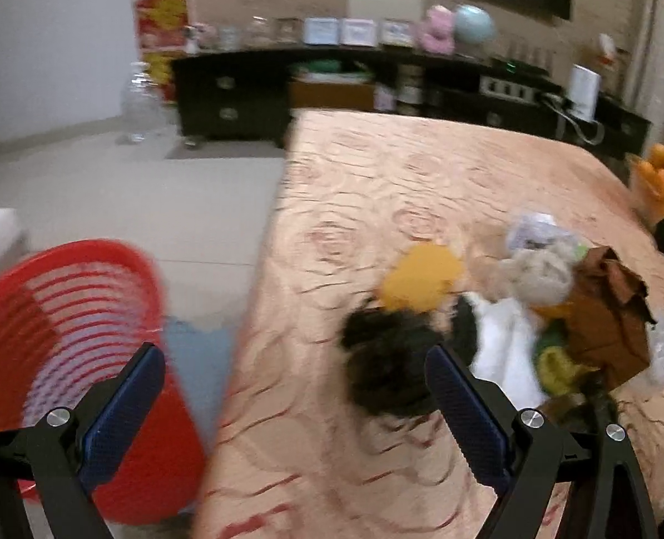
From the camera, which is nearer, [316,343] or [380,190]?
[316,343]

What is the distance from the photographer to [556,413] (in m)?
0.19

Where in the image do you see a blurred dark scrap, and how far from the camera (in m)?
(382, 358), 0.176 m

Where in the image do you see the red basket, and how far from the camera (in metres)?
[60, 364], 0.237 metres

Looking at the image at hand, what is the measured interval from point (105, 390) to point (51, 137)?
8.854 ft

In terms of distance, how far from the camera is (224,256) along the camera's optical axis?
909 millimetres

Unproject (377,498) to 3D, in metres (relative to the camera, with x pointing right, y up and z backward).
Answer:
(0.029, -0.127, -0.160)

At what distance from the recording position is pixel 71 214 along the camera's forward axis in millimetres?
1059

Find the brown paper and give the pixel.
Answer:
(610, 325)

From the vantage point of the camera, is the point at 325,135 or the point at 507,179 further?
the point at 325,135

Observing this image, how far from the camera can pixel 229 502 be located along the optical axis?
5.95 inches

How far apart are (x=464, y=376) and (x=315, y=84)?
4.634ft

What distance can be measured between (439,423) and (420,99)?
1511 mm

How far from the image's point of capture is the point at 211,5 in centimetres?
128.8

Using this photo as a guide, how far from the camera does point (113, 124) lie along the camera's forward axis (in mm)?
1705

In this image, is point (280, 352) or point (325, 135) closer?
point (280, 352)

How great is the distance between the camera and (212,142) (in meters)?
1.48

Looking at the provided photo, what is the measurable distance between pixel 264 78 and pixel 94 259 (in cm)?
125.5

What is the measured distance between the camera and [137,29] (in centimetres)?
131.1

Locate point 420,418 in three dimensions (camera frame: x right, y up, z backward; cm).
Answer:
(5.7, -9.3, -19.7)
